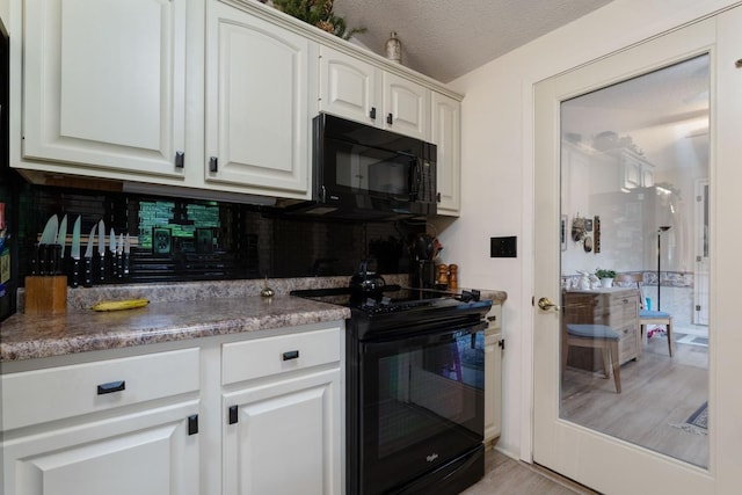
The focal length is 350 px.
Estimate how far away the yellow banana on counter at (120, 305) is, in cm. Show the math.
Edges: (91, 307), (149, 303)
True span ~ 21.8 cm
Span in pixels = sqrt((149 - 91)**2 + (307 - 303)**2) = 58 px
Distance from the camera = focal length * true span / span in pixels = 350 * 21.8 / 58 = 131.6 cm
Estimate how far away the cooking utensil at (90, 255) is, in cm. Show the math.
Edges: (94, 224), (89, 286)
True span ~ 25.2 cm
Span in pixels = sqrt((94 - 89)**2 + (286 - 224)**2) = 62 px
Distance from the camera = focal length * true span / span in pixels = 350 * 25.2 / 62 = 142.3 cm
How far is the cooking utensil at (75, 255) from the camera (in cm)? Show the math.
Edges: (76, 217), (74, 286)
True span ~ 27.4 cm
Span in pixels = sqrt((76 - 74)**2 + (286 - 217)**2) = 69 px
Distance from the camera = focal length * true span / span in pixels = 350 * 27.4 / 69 = 139.0 cm
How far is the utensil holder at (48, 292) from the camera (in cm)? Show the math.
Edges: (23, 294), (67, 294)
True span ~ 15.5 cm
Span in pixels = 67 - 23 = 44 px
Distance from the camera = focal length * true span / span in pixels = 350 * 15.5 / 44 = 123.3 cm
